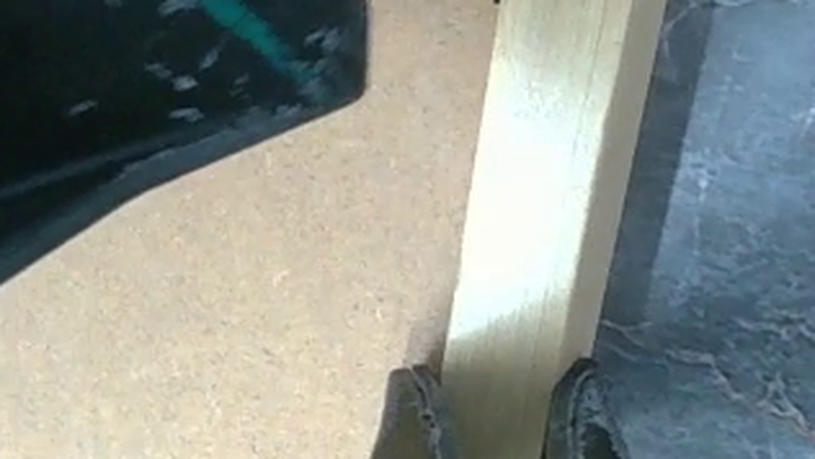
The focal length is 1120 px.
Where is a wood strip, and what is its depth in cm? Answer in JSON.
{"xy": [581, 50], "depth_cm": 12.6}
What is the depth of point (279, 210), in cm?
15.9
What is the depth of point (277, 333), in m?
0.17
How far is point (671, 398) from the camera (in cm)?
14.9
